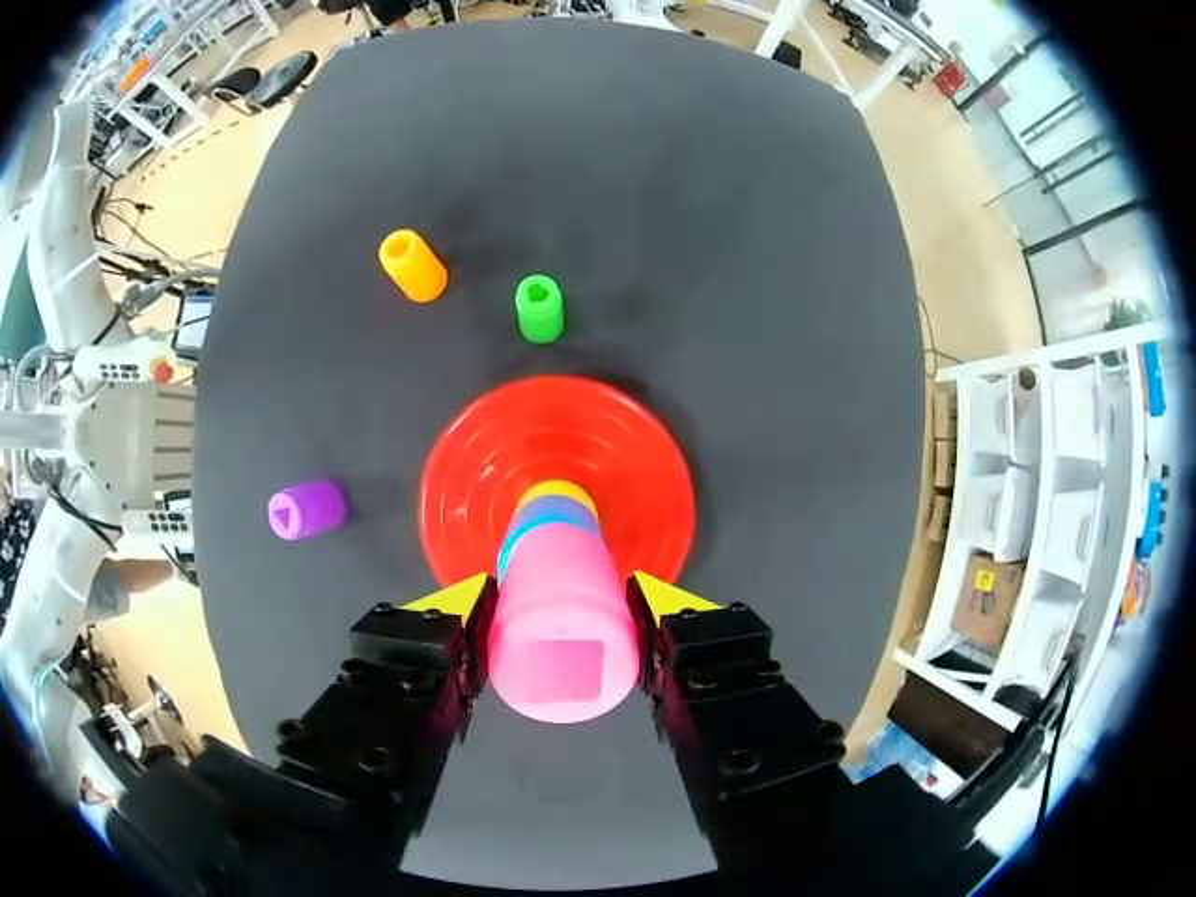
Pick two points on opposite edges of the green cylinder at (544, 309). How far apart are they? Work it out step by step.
True size ≈ 2.5 cm
Edges: (516, 309), (563, 309)
Apparent size = 563 - 516 = 47 px
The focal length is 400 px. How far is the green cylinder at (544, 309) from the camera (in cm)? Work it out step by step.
Depth = focal length × true size / apparent size = 400 × 2.5 / 47 = 21.3 cm
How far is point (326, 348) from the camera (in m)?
0.24
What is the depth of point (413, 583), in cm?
24.6
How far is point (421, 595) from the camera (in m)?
0.25
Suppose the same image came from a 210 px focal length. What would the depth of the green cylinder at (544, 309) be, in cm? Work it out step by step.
Depth = focal length × true size / apparent size = 210 × 2.5 / 47 = 11.2 cm
